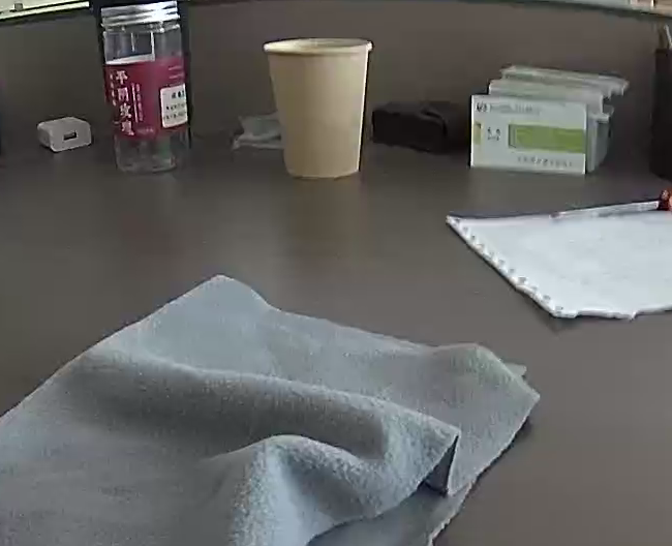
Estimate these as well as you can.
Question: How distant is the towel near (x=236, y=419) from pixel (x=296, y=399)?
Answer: 2.0 cm

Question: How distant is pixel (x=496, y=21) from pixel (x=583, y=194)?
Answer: 20.3 cm

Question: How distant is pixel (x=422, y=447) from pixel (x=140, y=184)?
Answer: 38.9 cm

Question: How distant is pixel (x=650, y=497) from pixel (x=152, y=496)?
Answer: 15.0 cm

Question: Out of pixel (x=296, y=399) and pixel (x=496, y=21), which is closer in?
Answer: Pixel (x=296, y=399)

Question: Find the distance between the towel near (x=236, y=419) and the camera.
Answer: 22.5 cm

